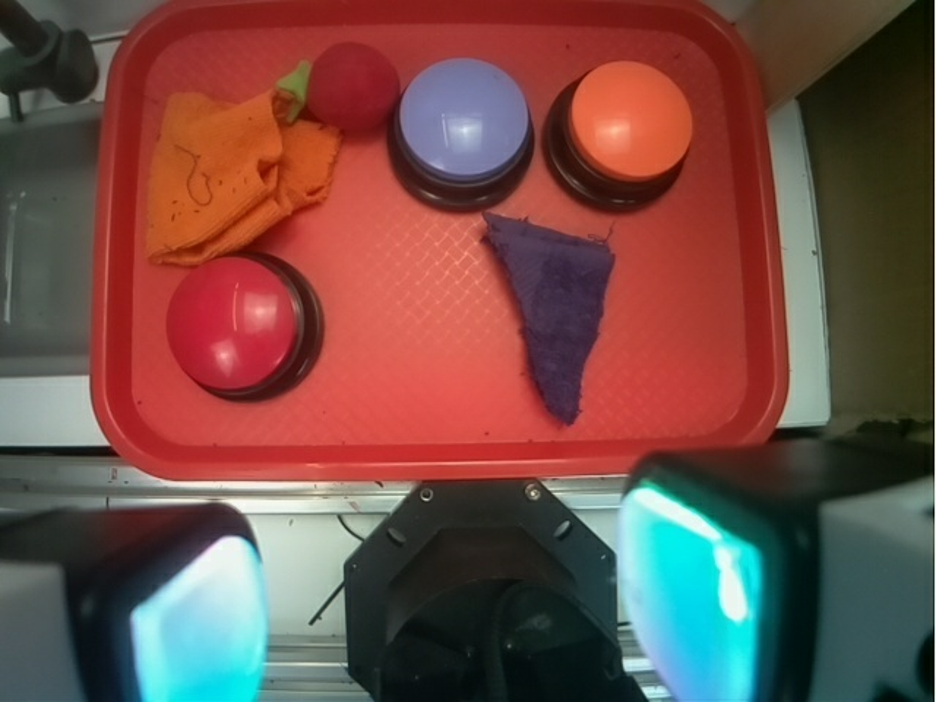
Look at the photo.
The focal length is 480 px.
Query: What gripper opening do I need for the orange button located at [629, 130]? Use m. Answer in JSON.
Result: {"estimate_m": 0.076}
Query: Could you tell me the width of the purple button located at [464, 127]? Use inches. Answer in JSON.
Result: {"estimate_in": 3.2}
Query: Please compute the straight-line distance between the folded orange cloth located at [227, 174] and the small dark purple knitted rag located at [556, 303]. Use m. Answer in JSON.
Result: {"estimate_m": 0.217}
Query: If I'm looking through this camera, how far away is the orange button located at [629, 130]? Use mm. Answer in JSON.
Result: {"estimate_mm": 279}
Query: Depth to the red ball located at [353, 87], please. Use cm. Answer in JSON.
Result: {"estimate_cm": 28.7}
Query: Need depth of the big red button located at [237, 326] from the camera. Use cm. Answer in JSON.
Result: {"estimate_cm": 27.1}
